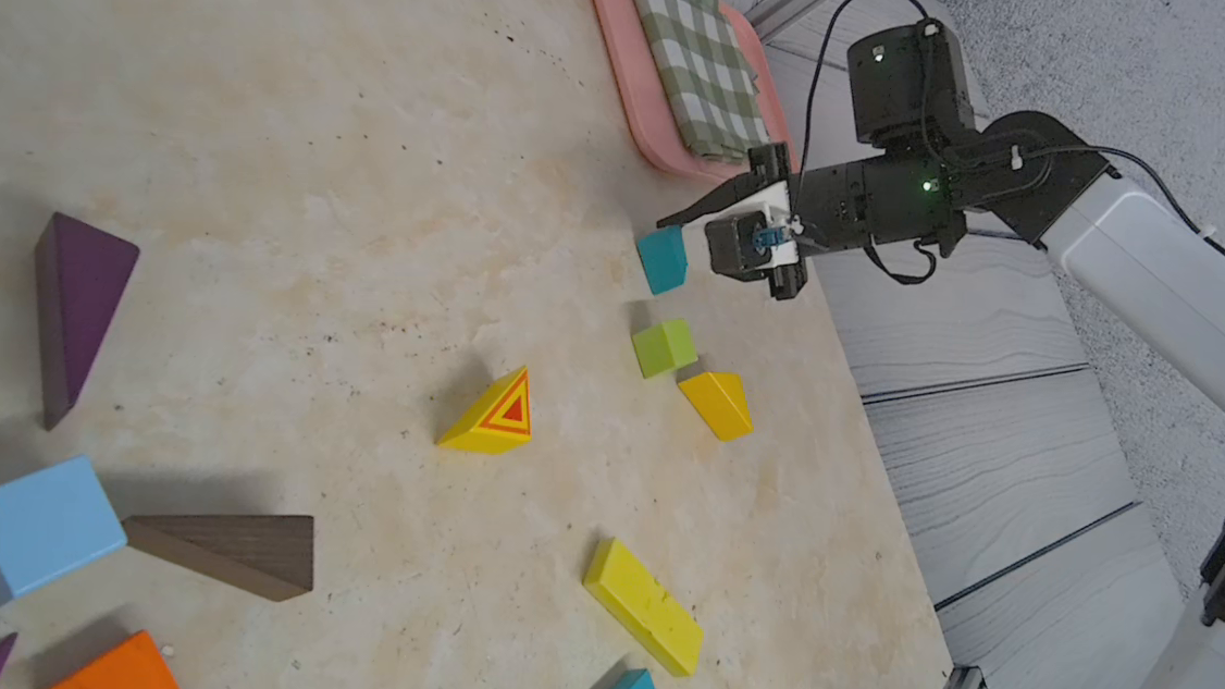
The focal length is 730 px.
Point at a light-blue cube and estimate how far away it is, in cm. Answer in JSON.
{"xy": [49, 523], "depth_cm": 21.3}
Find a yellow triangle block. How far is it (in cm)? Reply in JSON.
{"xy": [491, 428], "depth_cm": 35.5}
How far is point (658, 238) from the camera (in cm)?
52.5
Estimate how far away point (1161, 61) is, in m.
0.69
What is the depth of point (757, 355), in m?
0.64
